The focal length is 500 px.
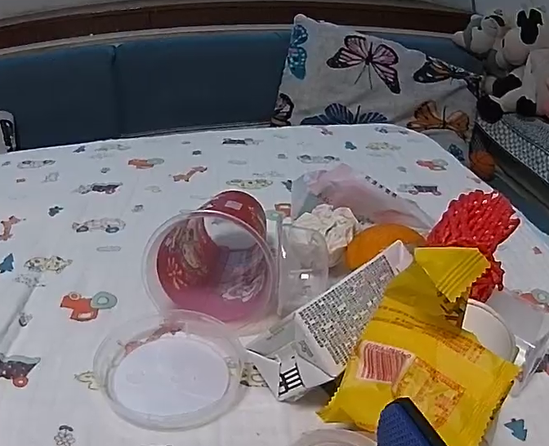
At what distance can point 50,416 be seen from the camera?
0.266 m

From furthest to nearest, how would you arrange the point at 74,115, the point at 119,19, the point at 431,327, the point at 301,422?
the point at 119,19
the point at 74,115
the point at 301,422
the point at 431,327

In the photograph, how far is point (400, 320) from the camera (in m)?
0.232

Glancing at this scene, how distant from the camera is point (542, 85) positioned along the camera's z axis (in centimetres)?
127.2

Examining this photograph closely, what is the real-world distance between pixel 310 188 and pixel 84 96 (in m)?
1.106

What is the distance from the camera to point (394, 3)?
176.5 cm

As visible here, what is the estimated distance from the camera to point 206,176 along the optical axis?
584mm

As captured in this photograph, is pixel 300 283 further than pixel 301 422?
Yes

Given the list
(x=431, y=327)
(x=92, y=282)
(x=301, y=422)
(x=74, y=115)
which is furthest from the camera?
(x=74, y=115)

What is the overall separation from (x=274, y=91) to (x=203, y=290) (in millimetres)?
1101

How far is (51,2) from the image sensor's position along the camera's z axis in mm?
1787

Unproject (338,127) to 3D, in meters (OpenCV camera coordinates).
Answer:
(0.100, -0.143, 0.753)

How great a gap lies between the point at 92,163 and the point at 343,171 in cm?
35.1

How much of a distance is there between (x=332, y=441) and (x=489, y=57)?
1.544m

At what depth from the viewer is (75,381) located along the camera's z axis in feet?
0.963

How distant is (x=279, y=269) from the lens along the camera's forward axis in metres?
0.333

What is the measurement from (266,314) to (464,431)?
192 mm

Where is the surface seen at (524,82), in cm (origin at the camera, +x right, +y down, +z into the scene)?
(73.9, -40.7, 129.8)

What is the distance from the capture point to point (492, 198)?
31.6cm

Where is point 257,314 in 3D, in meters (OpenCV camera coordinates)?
(-0.011, 0.063, 0.343)

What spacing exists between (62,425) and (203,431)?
0.085 m

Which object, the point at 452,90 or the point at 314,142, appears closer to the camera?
the point at 314,142

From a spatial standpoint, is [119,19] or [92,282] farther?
[119,19]
